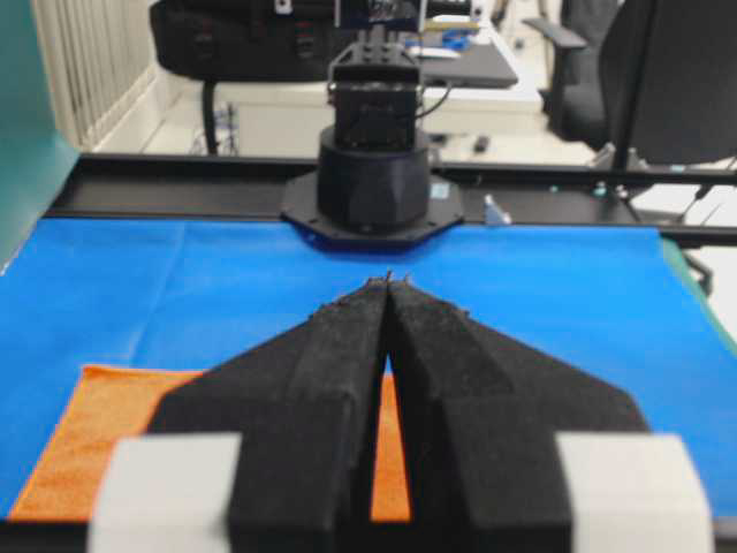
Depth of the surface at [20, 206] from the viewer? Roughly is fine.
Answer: approximately 794 mm
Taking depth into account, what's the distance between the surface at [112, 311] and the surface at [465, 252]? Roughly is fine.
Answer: approximately 360 mm
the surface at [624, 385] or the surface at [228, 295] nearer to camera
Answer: the surface at [624, 385]
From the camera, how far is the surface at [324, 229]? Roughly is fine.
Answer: approximately 783 mm
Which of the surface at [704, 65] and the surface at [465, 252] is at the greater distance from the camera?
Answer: the surface at [704, 65]
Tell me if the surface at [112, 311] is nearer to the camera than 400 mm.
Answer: no
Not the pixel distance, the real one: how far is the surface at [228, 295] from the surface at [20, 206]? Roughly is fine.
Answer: approximately 277 mm
